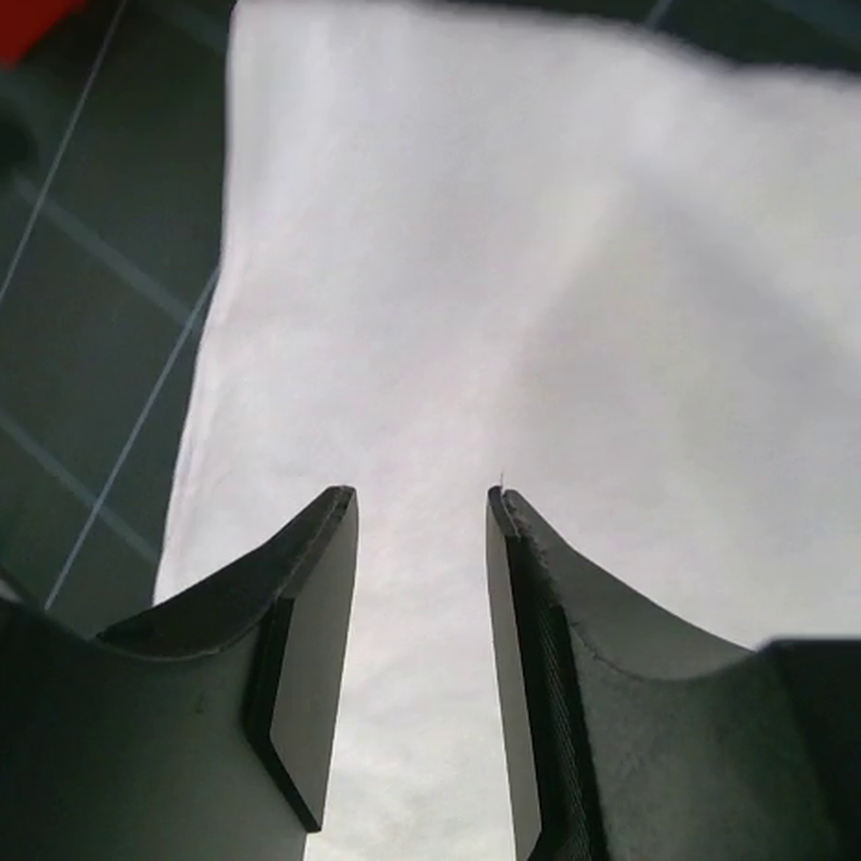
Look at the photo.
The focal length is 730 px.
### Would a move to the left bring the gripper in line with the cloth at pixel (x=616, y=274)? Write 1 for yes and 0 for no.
0

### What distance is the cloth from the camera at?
Roughly 24.7 cm

